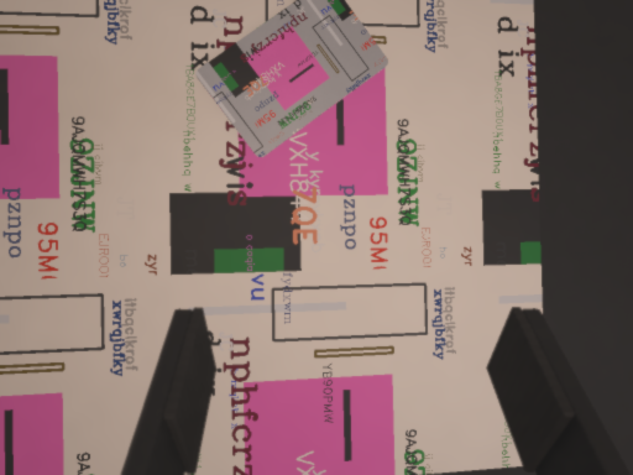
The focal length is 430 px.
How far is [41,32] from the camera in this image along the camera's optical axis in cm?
20.9

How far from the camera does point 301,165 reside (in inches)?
8.73

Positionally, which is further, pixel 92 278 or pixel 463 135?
pixel 463 135

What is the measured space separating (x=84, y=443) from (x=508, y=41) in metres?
0.30

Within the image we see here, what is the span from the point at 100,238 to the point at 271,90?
11.2 cm

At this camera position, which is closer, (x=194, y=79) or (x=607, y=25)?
(x=194, y=79)

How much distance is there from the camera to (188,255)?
0.706 ft

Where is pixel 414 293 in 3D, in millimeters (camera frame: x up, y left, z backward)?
(-30, -52, -227)

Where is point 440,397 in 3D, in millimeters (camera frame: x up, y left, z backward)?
(-84, -66, -228)

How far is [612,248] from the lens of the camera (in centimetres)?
24.0

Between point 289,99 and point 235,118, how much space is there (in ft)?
0.10

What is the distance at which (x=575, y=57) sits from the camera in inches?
9.43

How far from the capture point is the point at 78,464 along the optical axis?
208 millimetres

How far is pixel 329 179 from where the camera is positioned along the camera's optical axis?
0.733 feet

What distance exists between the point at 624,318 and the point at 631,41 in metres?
0.15

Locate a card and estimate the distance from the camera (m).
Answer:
(291, 71), 0.221 m

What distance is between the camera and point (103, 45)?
0.21 meters
